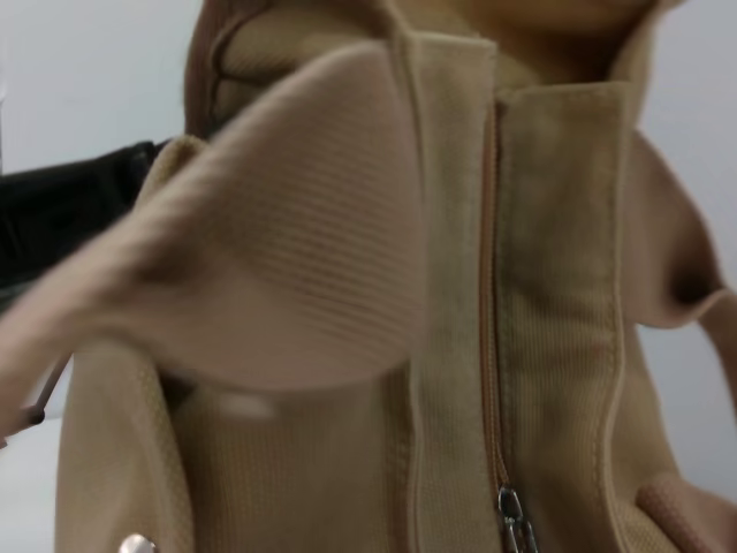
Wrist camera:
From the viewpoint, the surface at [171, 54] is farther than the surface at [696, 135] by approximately 227 millimeters.
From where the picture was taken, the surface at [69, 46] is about 693 millimeters away.
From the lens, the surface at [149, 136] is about 744 millimeters away.
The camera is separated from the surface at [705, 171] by 516 millimeters.
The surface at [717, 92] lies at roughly 506 millimeters from the camera.
